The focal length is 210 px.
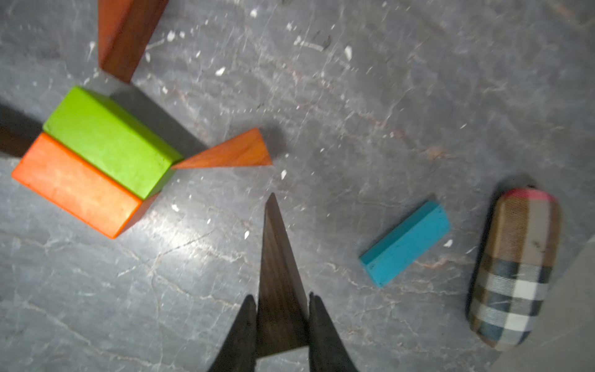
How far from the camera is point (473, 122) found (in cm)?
20.4

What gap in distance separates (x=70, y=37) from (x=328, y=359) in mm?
210

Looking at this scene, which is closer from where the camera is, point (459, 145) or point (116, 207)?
point (116, 207)

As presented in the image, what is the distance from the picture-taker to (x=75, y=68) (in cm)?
13.3

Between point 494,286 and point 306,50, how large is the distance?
0.283 m

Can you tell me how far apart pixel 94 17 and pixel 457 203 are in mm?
332

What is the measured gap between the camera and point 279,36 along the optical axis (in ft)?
0.506

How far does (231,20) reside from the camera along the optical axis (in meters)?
0.146

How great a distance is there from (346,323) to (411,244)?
9.9 cm

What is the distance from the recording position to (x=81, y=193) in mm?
119

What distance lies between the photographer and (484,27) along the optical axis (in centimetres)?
18.9

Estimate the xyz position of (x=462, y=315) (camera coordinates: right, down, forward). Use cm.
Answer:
(20.9, 14.3, 24.7)

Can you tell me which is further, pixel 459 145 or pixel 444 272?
pixel 444 272

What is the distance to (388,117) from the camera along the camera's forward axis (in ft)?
0.603

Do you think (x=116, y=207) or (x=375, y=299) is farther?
(x=375, y=299)

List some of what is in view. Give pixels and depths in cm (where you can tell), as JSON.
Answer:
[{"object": "brown wedge", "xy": [279, 273]}, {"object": "green brick", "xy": [109, 138], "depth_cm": 11.7}]

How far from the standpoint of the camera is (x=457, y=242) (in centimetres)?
22.6

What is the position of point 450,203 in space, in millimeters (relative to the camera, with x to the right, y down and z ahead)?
(170, 17, 215)
